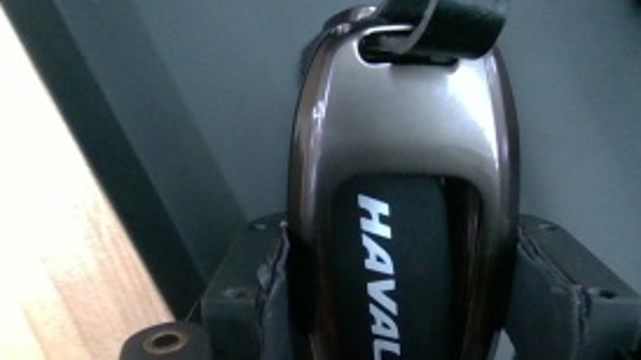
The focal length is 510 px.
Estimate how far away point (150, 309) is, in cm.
13.3
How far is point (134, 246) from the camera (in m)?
0.13
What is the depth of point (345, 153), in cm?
7.6
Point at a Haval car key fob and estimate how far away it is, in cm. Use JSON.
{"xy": [405, 132], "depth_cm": 7.6}
